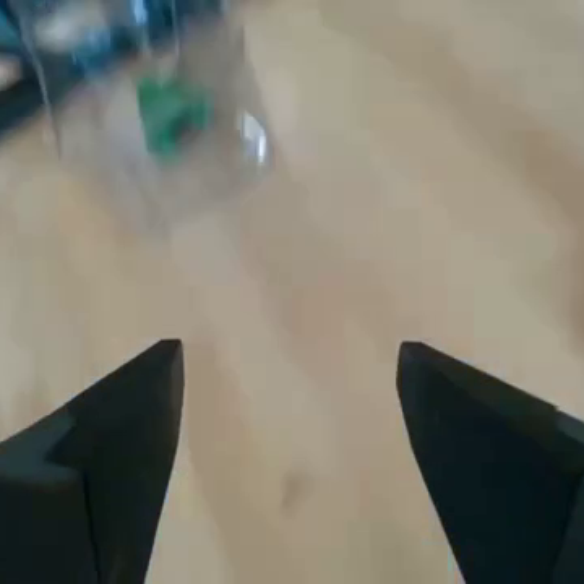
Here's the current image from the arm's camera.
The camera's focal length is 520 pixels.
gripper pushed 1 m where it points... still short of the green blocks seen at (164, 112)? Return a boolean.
false

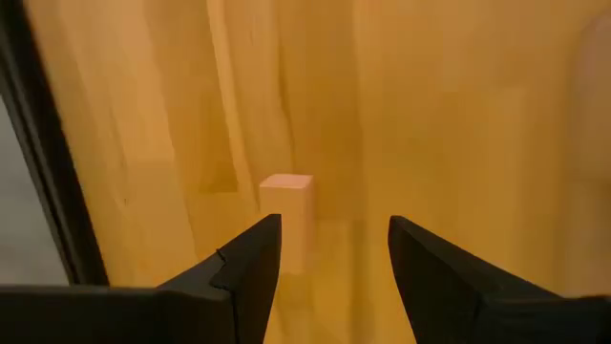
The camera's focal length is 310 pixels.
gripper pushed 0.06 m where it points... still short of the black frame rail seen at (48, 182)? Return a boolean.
true

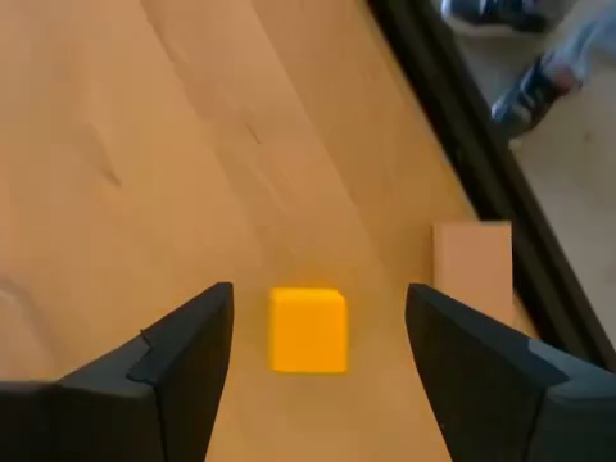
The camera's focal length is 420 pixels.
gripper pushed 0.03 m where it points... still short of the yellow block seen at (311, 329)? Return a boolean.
true

